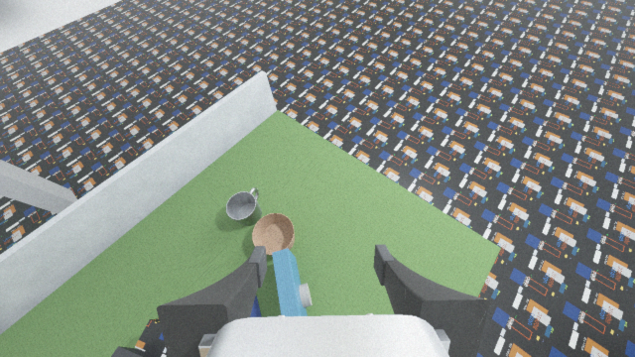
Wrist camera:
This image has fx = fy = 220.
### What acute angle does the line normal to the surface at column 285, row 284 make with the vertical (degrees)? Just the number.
0

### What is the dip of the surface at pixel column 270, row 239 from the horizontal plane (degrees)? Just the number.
0

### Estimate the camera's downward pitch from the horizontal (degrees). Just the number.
60

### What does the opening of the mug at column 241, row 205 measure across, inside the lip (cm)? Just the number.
7.7

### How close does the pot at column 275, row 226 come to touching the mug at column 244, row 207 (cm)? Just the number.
2.2

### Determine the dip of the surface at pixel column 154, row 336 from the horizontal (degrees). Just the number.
0

